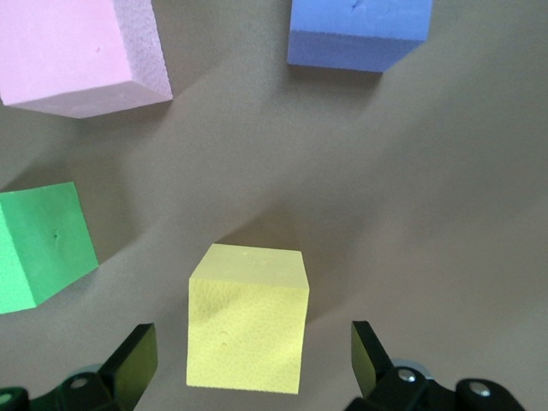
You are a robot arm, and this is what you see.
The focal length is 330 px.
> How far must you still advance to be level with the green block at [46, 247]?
0.9 inches
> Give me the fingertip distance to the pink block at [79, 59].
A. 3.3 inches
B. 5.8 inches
B
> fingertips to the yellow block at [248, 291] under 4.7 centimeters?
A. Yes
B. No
A
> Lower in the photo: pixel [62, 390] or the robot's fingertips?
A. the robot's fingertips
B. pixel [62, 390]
B
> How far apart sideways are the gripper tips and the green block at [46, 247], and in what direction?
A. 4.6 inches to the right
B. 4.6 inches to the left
B
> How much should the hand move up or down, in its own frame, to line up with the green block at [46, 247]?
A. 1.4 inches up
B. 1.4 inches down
A
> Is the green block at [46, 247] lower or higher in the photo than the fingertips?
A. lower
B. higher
B
